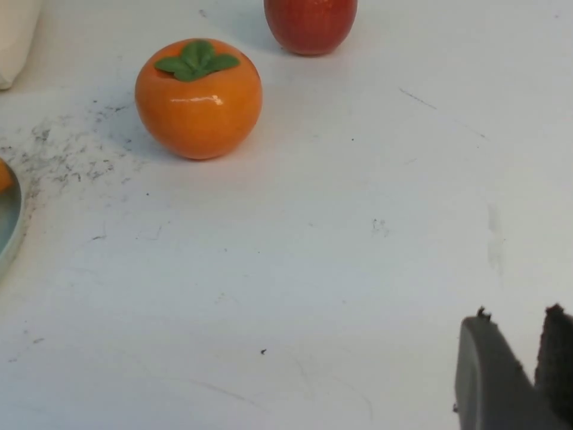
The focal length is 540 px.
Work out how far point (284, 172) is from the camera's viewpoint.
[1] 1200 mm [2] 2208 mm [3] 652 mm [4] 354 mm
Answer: 4
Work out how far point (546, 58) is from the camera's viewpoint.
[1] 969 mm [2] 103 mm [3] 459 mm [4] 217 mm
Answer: 3
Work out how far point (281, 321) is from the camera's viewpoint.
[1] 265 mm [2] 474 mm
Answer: 1
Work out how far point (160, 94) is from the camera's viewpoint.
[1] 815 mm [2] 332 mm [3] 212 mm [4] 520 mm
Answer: 2
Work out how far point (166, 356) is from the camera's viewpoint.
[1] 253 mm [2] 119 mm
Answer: 1
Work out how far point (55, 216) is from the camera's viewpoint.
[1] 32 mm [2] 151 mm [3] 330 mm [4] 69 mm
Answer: 3
